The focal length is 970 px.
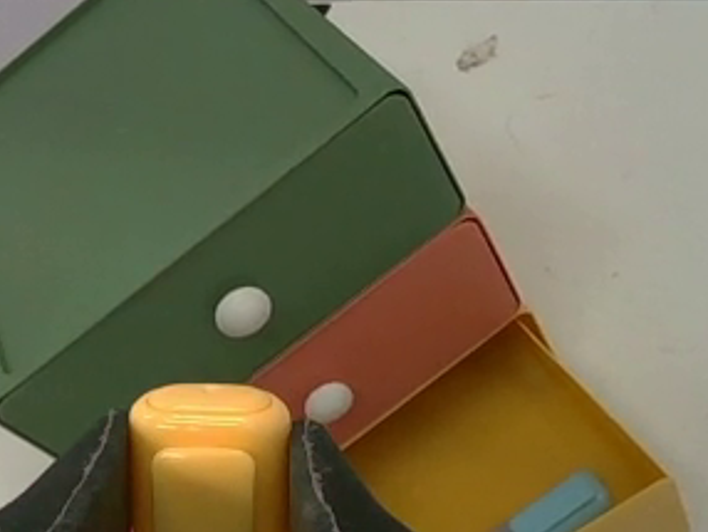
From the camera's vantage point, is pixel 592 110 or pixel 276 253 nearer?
pixel 276 253

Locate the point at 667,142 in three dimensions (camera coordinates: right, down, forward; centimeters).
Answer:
(17.0, -6.7, 55.7)

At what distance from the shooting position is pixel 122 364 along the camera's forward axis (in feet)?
1.132

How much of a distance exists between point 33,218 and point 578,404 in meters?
0.263

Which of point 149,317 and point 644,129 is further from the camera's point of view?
point 644,129

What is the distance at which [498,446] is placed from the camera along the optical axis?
48.4 cm

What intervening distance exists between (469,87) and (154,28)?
0.894ft

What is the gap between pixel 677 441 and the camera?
0.454 metres

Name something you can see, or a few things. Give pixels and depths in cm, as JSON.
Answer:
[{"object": "green top drawer", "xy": [204, 228], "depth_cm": 33.3}, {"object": "blue pen", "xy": [540, 523], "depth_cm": 43.7}]

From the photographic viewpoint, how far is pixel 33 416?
0.340 meters

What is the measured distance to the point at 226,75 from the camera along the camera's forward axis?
1.275 ft

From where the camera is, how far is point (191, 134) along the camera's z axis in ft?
1.239

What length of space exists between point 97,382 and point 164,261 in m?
0.053

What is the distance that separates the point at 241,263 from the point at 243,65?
0.088m

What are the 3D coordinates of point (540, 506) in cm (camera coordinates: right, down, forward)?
(8.4, 10.9, 44.2)

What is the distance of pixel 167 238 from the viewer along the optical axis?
1.144ft

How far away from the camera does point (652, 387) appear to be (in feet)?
1.559

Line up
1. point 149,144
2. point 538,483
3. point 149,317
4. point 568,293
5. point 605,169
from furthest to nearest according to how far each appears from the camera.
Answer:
point 605,169 > point 568,293 > point 538,483 > point 149,144 > point 149,317
